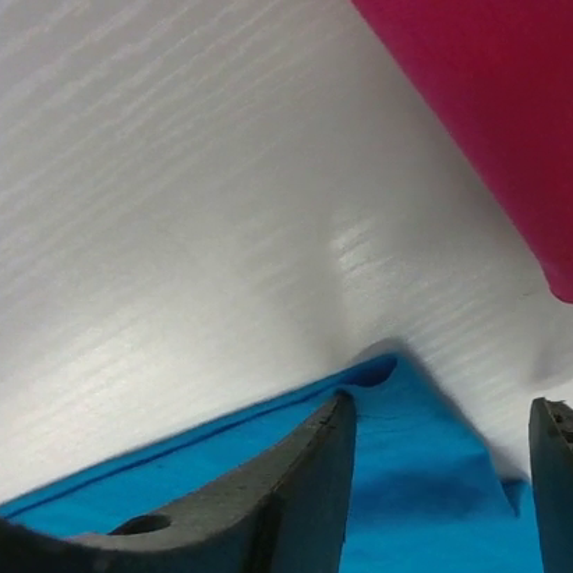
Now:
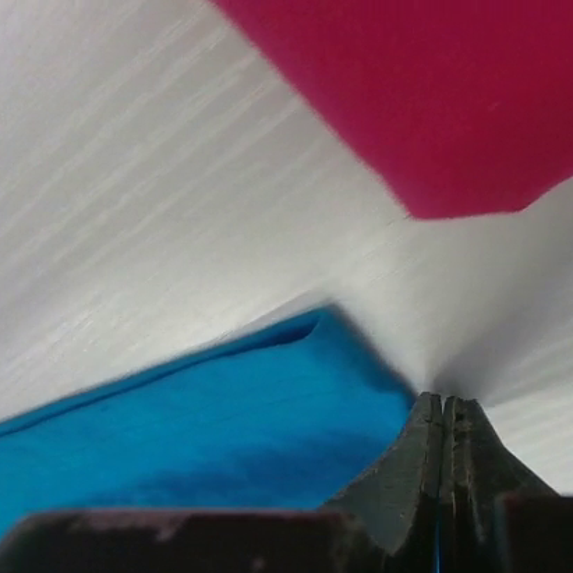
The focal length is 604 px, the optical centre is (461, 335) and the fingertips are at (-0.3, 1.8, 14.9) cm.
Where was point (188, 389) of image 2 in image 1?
[265, 439]
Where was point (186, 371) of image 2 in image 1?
[253, 422]
